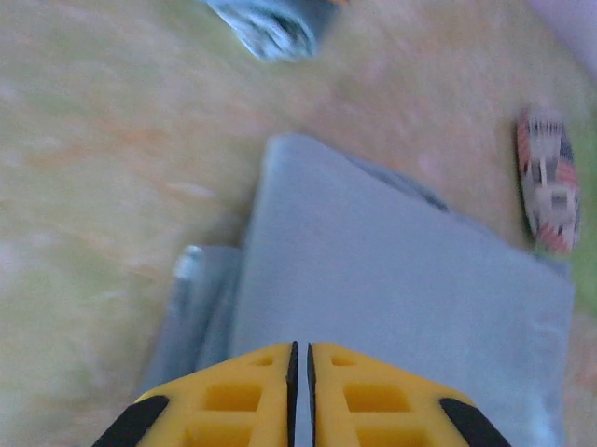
> Does this frame include the cloth? True or false?
True.
